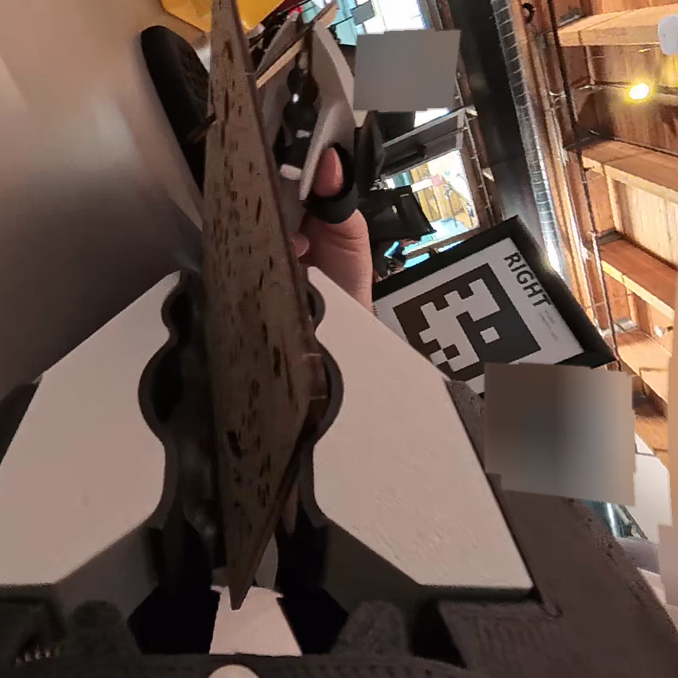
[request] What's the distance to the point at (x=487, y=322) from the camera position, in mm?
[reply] It's roughly 814 mm from the lens.
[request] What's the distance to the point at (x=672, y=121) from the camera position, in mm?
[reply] It's roughly 5069 mm from the lens.
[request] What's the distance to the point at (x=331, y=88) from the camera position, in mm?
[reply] It's roughly 254 mm from the lens.
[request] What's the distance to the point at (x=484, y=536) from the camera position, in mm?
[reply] It's roughly 74 mm from the lens.
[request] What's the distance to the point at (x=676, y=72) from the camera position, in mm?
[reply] It's roughly 4788 mm from the lens.
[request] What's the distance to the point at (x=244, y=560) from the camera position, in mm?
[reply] It's roughly 129 mm from the lens.
